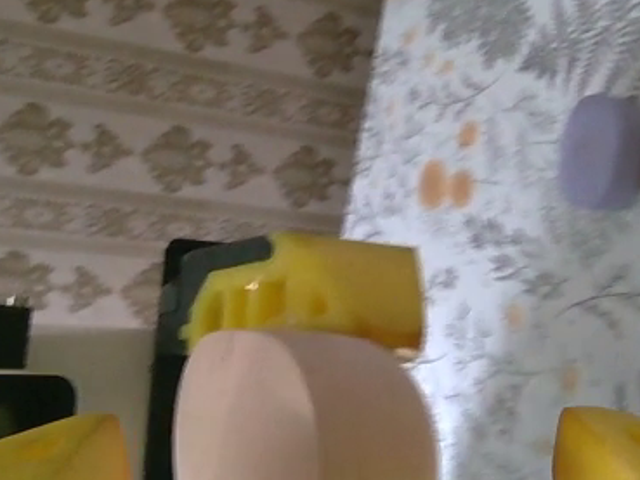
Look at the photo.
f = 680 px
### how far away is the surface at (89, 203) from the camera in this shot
About 66.0 cm from the camera.

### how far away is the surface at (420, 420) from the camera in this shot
About 10.1 cm from the camera.

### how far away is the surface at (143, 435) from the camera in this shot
About 19.2 cm from the camera.

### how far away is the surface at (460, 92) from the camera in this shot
About 49.4 cm from the camera.

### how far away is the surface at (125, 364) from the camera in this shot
About 19.5 cm from the camera.

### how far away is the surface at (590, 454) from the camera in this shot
About 8.3 cm from the camera.

